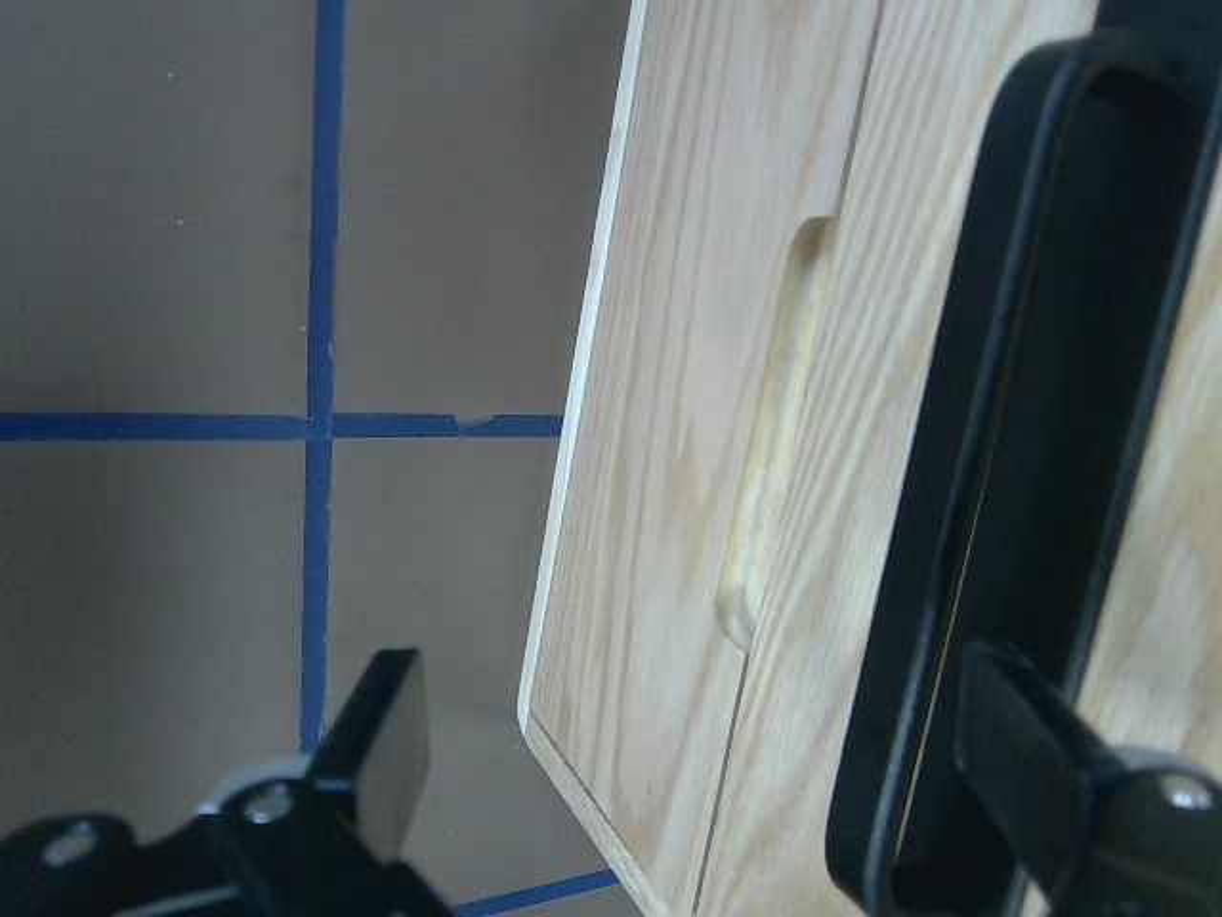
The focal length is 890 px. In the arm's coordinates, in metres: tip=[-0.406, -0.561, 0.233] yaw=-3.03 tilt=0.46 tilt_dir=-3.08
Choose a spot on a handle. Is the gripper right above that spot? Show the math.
Handle: at (1096, 161)
Where the gripper would land: (411, 437)
Gap right in the image ≈ 0.070 m
Gap up in the image ≈ 0.087 m
Image right, in the arm's axes = (cos(yaw), sin(yaw)) = (cos(-3.03), sin(-3.03)) = (-0.994, -0.111)
Image up, in the arm's axes = (-sin(yaw), cos(yaw)) = (0.111, -0.994)
Move = gap right * image right + gap up * image up = 0.070 * (-0.994, -0.111) + 0.087 * (0.111, -0.994) = (-0.060, -0.094) m
Target = tip + move = (-0.406, -0.561) + (-0.060, -0.094) = (-0.466, -0.655) m
Distance to move = sqrt((-0.060)^2 + (-0.094)^2) = 0.112 m
Lined up (within 0.02 m)? 0.112 >= 0.02, so no
